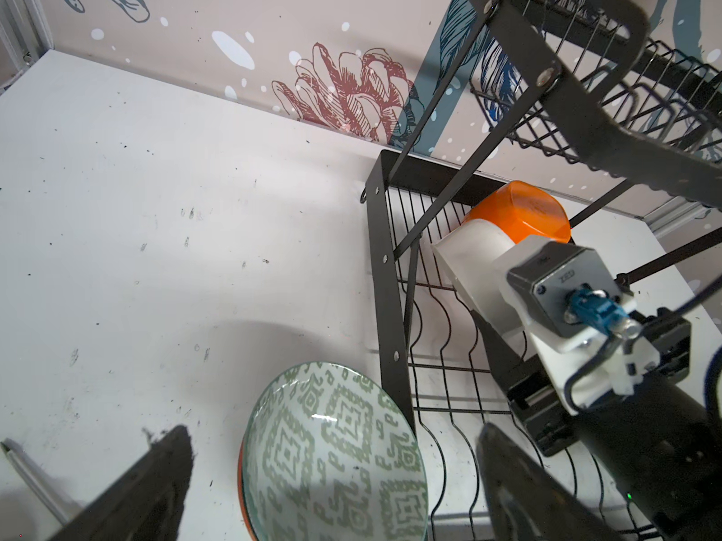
Depth estimate for point (549, 346), please. (Unit: m)
Answer:
About 0.162 m.
Along the viewing direction, how far away is point (365, 204) in m?
Answer:
About 0.436 m.
Distance from camera to point (193, 32) minus distance to point (333, 481): what is it in m?
Answer:
About 0.190 m.
Depth to point (678, 372), please. (Unit: m)
Answer:
About 0.211 m.
